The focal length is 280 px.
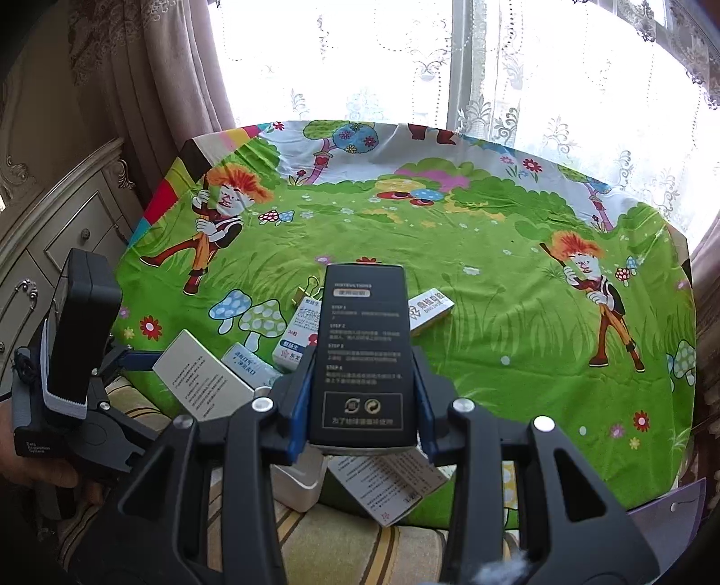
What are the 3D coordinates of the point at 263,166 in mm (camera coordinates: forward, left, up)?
(497, 202, 228)

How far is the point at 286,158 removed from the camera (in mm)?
534

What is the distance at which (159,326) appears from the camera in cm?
27.5

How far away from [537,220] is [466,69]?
1.276 ft

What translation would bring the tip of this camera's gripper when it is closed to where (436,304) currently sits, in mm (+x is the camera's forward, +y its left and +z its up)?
(141, -71, 12)

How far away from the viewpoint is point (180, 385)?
182 mm

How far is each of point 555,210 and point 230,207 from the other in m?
0.592

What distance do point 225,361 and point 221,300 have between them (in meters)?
0.113

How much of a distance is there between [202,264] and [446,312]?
337mm

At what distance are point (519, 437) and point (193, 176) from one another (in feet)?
1.700

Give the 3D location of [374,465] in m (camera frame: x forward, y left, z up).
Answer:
(0.158, -0.007, -0.126)

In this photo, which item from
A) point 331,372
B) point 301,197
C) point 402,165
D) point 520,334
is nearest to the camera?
point 331,372

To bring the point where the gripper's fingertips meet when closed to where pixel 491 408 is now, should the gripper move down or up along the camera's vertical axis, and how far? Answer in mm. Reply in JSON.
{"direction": "down", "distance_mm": 81}

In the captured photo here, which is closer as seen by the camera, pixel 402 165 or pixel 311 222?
pixel 311 222

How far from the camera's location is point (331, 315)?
11.3 cm

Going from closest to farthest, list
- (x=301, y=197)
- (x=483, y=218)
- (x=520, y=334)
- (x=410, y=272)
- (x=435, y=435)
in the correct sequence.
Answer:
(x=435, y=435) → (x=520, y=334) → (x=410, y=272) → (x=483, y=218) → (x=301, y=197)

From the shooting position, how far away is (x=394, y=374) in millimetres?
98

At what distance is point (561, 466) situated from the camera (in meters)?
0.049

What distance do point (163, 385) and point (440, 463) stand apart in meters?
0.300

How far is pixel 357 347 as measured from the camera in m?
0.104

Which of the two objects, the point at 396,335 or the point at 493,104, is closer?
the point at 396,335

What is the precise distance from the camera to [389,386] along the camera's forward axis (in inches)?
3.73

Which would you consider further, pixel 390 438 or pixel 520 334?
pixel 520 334

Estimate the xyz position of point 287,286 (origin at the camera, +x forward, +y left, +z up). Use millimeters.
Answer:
(322, 92, -8)

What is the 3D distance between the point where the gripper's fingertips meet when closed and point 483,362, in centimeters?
17.2

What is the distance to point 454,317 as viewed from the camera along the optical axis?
285 mm

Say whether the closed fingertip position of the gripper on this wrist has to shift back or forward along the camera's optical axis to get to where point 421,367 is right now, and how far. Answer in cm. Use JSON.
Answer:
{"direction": "back", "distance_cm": 2.8}
